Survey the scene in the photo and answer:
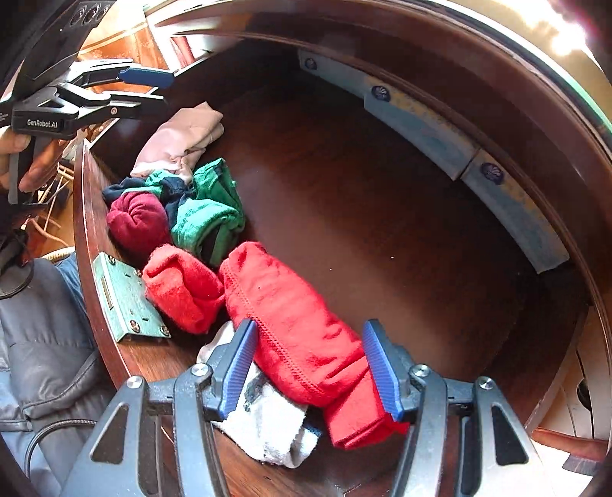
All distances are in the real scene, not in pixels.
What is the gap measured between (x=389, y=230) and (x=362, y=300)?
0.243ft

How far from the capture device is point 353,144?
25.2 centimetres

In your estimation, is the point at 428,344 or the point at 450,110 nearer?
the point at 450,110

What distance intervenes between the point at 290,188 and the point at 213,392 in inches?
8.32

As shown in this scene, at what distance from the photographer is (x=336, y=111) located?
0.272 metres

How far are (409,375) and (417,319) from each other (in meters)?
0.136

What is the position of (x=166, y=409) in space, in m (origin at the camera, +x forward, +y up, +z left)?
(0.060, -0.052, 0.051)

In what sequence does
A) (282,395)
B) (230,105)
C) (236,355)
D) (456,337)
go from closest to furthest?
(236,355)
(282,395)
(456,337)
(230,105)

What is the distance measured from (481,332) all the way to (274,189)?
264 mm

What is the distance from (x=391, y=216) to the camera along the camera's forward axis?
0.223 metres

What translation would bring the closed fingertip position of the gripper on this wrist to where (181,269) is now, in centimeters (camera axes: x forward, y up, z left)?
(2.4, 3.2, 9.4)

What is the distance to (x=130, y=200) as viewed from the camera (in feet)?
0.564

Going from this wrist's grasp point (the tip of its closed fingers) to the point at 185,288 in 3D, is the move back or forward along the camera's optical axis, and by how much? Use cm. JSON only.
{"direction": "forward", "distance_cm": 2.5}

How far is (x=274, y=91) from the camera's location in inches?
11.65

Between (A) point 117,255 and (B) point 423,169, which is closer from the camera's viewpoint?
(A) point 117,255

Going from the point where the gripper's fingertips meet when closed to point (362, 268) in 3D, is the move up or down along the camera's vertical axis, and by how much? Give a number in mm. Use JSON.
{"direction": "up", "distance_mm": 32}

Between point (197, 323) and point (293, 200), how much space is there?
5.86 inches

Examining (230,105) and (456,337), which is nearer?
(456,337)

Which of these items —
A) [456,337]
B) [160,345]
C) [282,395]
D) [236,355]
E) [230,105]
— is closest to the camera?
[236,355]

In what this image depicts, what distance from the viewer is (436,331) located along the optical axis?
0.617 ft

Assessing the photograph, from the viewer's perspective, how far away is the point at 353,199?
9.08 inches

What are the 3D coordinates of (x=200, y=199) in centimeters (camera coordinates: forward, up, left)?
(19.5, 5.9, 10.0)

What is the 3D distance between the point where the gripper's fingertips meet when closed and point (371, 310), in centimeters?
8.9

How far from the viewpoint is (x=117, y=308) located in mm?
116

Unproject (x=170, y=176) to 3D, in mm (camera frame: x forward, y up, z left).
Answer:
(200, 90, 143)

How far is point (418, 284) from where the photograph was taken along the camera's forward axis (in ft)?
0.664

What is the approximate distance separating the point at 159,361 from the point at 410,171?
11.94 inches
